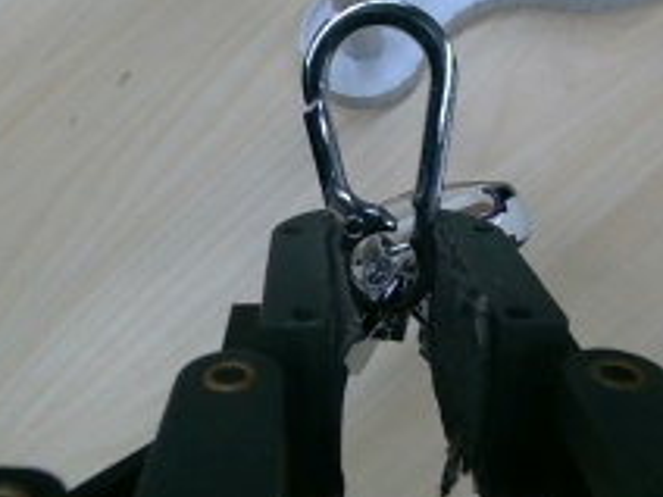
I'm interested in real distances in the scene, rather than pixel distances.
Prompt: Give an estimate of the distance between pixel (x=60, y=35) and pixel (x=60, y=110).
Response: 41 mm

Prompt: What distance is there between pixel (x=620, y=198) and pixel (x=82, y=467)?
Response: 273 mm

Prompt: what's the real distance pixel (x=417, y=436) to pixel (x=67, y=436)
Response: 162 mm

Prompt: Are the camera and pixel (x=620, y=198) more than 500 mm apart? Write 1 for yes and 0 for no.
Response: 0

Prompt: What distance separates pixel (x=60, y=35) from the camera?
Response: 348 mm

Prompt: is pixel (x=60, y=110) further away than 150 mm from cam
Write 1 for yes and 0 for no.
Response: 1

